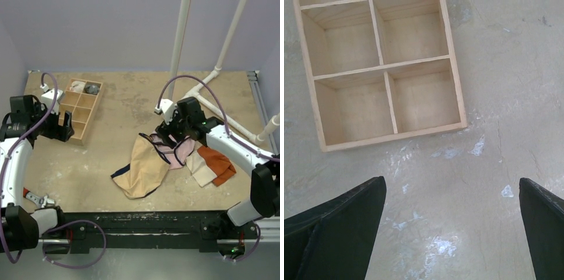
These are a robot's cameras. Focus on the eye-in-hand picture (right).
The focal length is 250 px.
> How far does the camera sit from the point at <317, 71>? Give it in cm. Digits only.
29.9
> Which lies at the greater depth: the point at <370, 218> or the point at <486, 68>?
point at <486, 68>
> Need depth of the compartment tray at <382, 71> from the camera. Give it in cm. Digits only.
28.7
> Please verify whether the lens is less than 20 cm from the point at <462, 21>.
No.
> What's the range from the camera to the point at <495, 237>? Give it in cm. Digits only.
32.4
